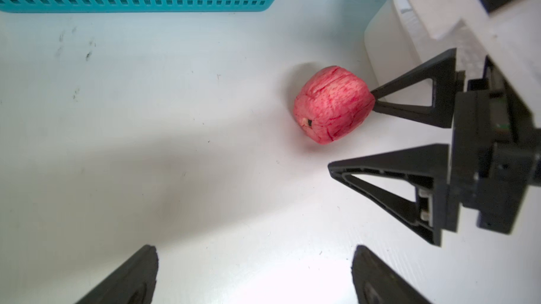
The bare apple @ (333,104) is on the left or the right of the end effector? That's right.
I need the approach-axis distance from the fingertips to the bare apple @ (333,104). 11.4 centimeters along the approach axis.
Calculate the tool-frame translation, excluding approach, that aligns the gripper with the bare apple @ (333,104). Shift 7.2 centimeters right and 3.5 centimeters up.
